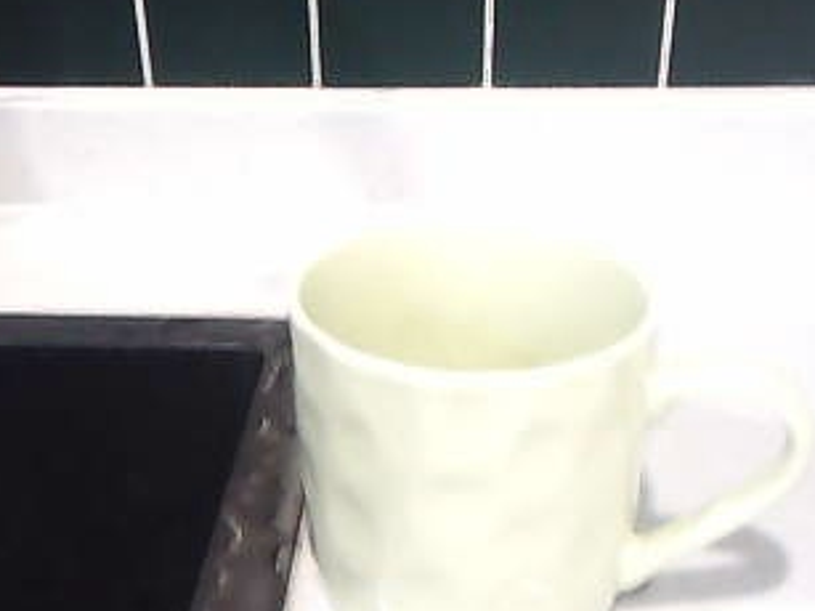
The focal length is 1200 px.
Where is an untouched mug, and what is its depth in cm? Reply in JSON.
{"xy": [481, 378], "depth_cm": 25.6}
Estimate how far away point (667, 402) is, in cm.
28.3
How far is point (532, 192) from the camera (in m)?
0.555
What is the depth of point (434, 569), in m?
0.284
